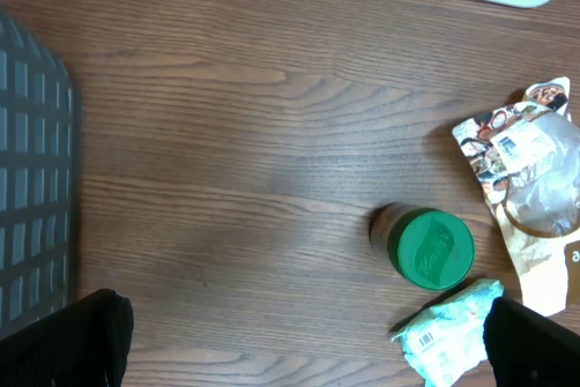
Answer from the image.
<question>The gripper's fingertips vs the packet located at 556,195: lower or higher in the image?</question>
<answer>The gripper's fingertips are lower in the image.</answer>
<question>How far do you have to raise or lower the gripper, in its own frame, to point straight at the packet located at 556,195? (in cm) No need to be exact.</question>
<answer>In the gripper's own frame, the vertical correction needed to align with the packet located at 556,195 is 10 cm down.</answer>
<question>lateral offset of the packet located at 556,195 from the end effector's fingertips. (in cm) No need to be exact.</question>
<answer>24 cm to the right, roughly.</answer>
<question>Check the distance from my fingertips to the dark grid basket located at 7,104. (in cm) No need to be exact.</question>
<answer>Around 23 cm to the dark grid basket located at 7,104.</answer>
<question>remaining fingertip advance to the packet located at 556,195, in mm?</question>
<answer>Approx. 245 mm.</answer>
